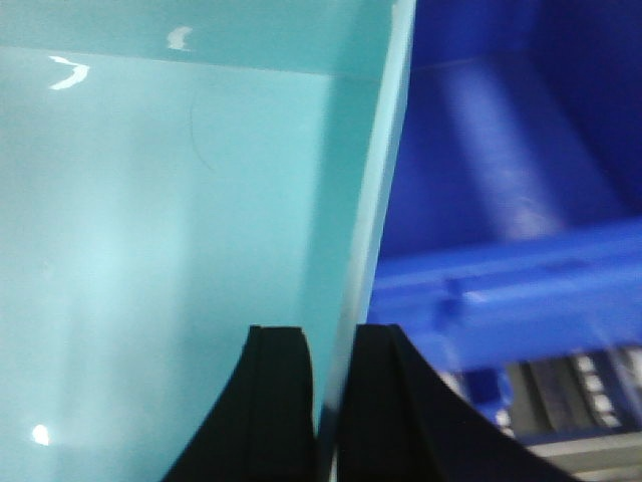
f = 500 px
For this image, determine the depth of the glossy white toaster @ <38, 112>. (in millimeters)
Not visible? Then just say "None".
None
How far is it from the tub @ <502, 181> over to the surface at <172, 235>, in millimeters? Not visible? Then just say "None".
around 362mm
